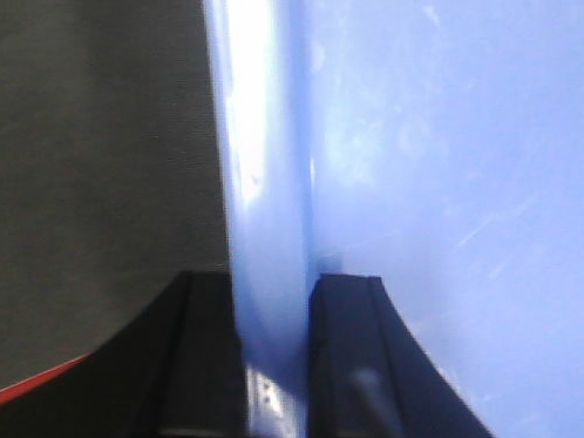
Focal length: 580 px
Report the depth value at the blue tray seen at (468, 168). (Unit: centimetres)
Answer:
approximately 14.0cm
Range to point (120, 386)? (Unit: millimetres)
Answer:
approximately 73mm
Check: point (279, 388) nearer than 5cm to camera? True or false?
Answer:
false
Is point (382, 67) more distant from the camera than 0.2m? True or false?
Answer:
false
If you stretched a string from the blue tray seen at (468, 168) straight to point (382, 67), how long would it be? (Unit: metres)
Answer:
approximately 0.032m
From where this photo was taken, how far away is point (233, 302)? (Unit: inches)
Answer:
approximately 3.9in
